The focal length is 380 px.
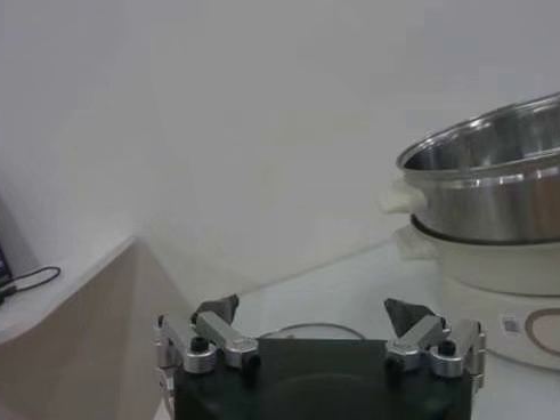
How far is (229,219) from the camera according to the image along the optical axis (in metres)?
0.773

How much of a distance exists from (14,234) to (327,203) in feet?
2.147

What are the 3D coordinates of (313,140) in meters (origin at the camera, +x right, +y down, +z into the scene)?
(0.065, -0.133, 0.724)

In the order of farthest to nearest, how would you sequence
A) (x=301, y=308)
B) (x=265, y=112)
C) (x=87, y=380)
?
(x=87, y=380) → (x=265, y=112) → (x=301, y=308)

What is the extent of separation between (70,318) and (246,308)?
420 mm

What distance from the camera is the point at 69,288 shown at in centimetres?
55.4

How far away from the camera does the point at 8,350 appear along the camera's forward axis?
87.2 centimetres

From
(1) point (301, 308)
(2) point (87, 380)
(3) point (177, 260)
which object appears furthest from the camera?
(2) point (87, 380)

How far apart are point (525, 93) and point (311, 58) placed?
0.407m

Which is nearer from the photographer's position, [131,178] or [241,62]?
[241,62]

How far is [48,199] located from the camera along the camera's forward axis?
77.8cm

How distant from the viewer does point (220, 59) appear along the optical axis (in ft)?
2.275

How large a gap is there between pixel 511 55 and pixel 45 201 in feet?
3.109

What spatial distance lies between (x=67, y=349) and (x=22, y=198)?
35.4 cm

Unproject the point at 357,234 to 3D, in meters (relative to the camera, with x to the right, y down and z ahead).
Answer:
(0.161, 0.051, 0.768)

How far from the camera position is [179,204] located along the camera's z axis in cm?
76.9

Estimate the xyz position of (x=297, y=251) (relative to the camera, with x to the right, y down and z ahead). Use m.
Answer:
(0.037, 0.087, 0.783)

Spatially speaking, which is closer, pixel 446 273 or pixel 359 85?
pixel 446 273

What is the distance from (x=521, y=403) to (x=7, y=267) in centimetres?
89.2

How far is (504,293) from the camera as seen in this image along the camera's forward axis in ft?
1.166

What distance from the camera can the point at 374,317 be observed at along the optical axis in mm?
556

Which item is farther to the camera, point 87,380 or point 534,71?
point 87,380

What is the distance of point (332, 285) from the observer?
687mm
